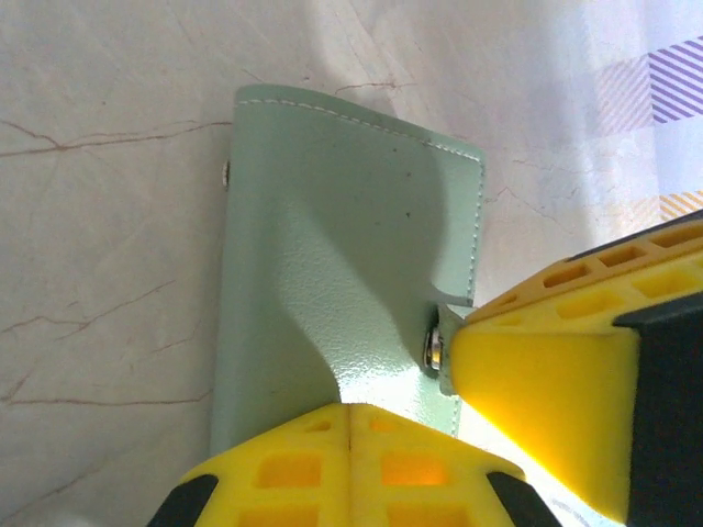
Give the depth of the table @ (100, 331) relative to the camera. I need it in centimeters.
About 7.3cm
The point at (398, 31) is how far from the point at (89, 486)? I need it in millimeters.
About 144mm
